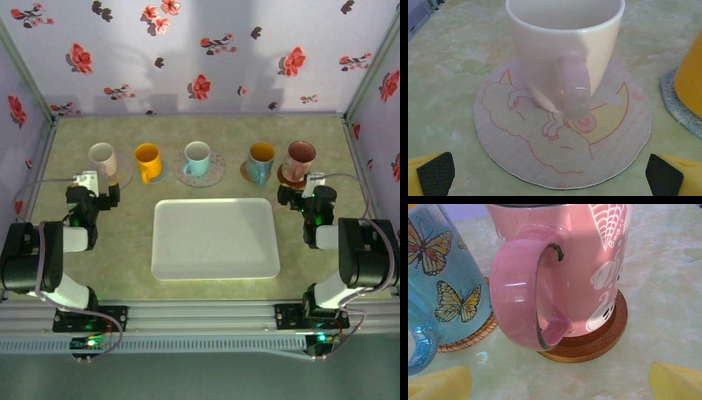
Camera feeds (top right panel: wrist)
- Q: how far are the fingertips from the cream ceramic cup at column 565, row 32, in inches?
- Around 2.5 in
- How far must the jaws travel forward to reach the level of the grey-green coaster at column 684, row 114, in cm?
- Around 8.6 cm
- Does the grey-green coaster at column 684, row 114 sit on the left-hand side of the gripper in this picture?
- No
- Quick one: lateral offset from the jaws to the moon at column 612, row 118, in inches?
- 2.4 in right
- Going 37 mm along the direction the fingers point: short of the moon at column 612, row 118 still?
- Yes
